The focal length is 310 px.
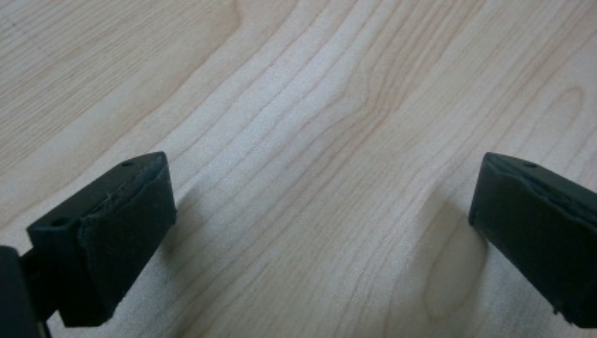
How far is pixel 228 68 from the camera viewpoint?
119 millimetres

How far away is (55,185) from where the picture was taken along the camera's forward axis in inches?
3.93

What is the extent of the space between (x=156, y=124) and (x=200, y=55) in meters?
0.034

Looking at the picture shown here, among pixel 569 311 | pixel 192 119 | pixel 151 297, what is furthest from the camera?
pixel 192 119

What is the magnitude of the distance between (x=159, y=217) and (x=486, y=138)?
0.109 meters

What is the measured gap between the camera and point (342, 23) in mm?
129

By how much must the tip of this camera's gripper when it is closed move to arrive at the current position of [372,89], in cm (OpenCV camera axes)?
(1.8, -3.2, 0.4)

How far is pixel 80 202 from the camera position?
6.0 centimetres

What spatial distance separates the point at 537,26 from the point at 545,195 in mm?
106

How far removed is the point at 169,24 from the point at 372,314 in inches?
5.26

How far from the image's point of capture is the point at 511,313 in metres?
0.086

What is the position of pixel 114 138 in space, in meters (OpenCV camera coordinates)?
(-0.065, -0.011, 0.107)

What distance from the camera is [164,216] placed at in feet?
0.262

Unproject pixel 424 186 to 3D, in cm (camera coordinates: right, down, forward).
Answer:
(4.2, 0.6, 10.1)

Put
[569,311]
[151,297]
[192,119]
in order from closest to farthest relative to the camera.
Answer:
1. [569,311]
2. [151,297]
3. [192,119]

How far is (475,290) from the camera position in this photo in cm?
8.8

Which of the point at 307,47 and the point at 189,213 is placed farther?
the point at 307,47

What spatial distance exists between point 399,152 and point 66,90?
125mm

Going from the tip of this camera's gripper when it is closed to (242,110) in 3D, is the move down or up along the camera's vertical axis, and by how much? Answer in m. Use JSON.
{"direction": "up", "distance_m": 0.023}

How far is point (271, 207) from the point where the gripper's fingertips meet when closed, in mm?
25

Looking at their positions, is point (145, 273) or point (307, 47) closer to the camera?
point (145, 273)

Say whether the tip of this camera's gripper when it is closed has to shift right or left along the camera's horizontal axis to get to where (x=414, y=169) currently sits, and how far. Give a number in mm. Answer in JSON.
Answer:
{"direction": "right", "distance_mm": 29}

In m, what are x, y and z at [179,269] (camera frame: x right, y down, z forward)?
(-0.035, 0.030, 0.090)

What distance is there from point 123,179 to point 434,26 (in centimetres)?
13.1

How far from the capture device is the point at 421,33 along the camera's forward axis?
0.127m

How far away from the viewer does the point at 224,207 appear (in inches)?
3.84

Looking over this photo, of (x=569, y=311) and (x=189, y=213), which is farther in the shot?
(x=189, y=213)
